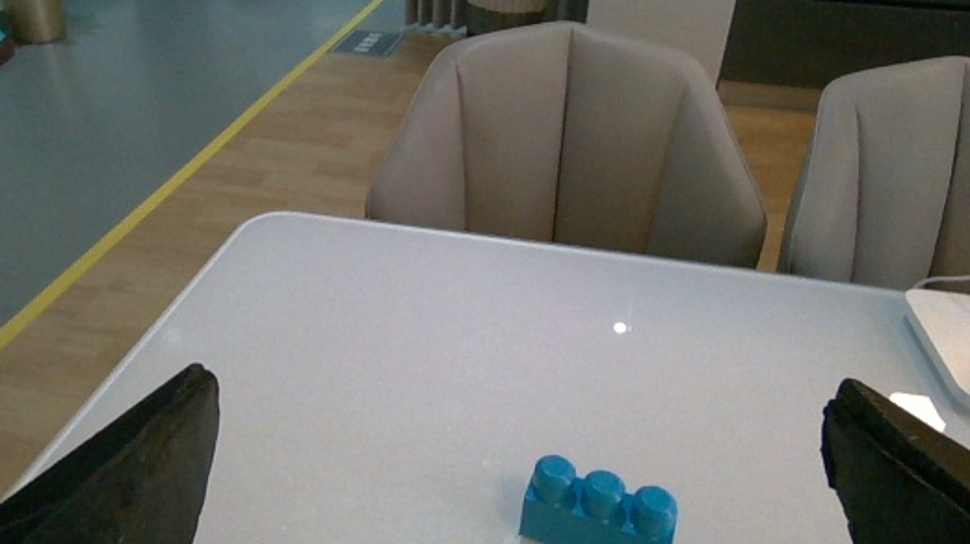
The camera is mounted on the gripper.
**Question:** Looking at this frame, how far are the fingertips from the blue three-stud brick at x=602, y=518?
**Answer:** 0.386 meters

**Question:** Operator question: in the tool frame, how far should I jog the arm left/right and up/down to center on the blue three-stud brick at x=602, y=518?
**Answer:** 0.084 meters to the right, 0.301 meters down

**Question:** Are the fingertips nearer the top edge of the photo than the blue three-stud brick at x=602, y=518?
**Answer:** yes

